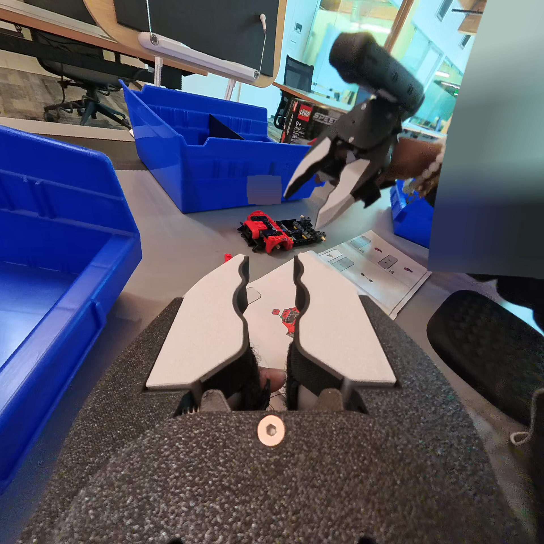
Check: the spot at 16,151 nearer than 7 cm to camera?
no
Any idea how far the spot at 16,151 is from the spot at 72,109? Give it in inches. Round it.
Roughly 123 in.
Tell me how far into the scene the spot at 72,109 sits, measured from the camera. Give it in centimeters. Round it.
221 cm, roughly.
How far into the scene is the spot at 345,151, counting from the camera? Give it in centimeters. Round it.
The depth is 29 cm.
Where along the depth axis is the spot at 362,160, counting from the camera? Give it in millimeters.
Looks like 258 mm.
